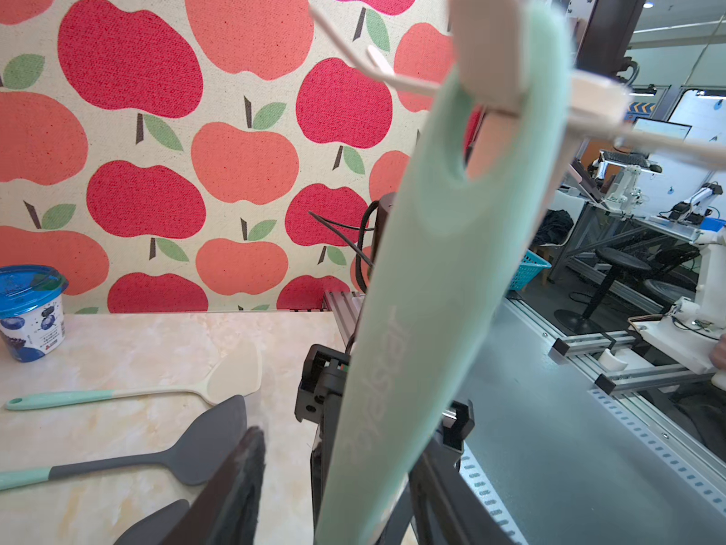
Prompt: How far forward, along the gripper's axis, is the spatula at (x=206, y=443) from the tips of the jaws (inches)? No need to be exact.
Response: about 7 inches

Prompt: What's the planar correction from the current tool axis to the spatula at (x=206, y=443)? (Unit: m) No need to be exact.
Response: left by 0.16 metres, then down by 0.26 metres

